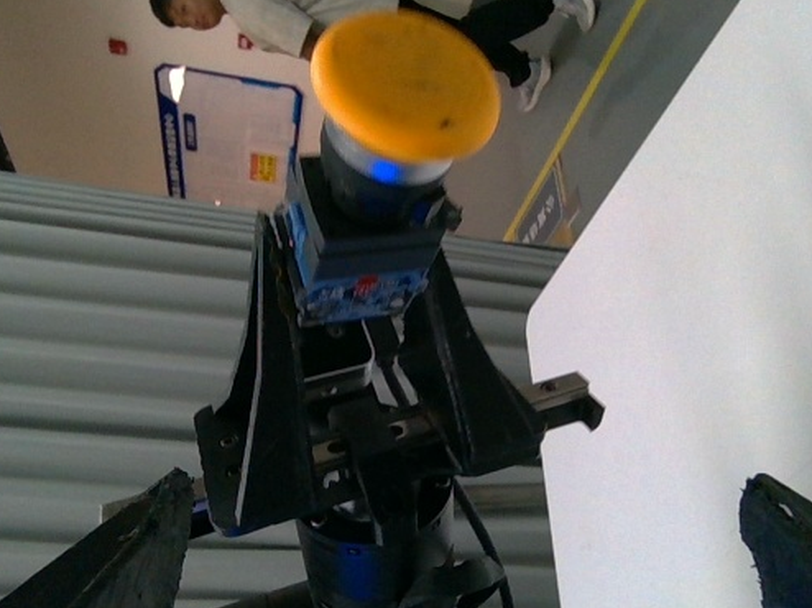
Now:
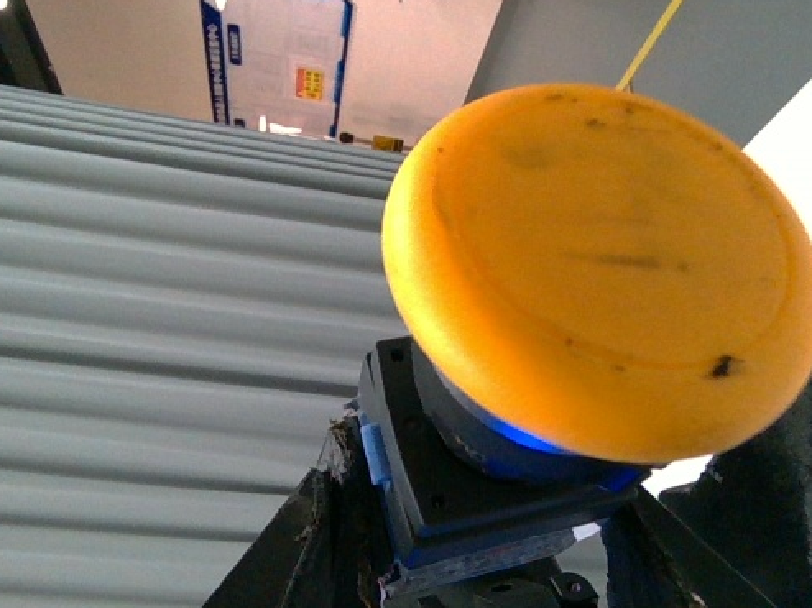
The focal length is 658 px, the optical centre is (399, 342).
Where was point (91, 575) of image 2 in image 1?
hidden
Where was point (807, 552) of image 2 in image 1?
moved
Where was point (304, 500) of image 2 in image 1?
on the gripper
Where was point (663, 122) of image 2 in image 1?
moved
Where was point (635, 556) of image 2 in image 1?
on the gripper
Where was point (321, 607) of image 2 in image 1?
on the gripper
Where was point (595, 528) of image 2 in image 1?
on the gripper
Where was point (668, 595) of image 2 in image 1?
on the gripper
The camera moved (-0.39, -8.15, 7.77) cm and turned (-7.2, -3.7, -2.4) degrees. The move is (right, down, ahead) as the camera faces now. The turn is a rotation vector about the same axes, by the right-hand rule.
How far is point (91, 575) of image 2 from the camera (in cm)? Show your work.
Match in image 1: hidden, so can't triangulate
Depth: about 100.5 cm
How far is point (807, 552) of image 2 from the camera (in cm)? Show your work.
Match in image 1: it moved, so can't triangulate
Depth: about 10.9 cm
